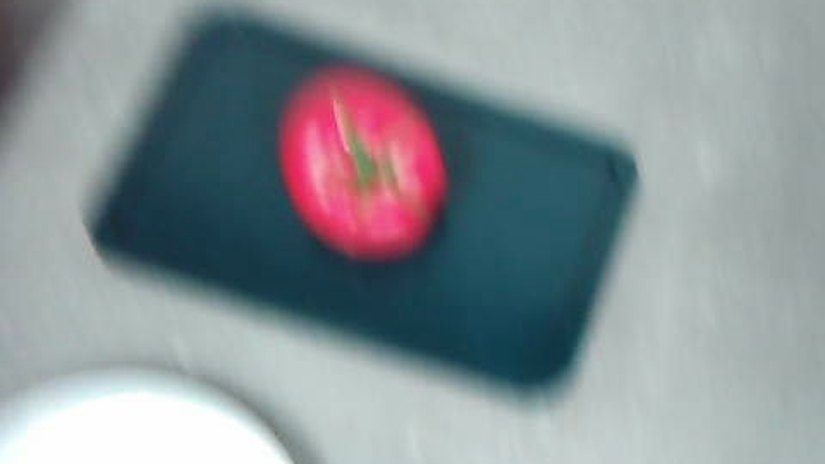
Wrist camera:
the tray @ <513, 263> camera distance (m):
0.43
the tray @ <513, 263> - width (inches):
6
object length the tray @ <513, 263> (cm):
26
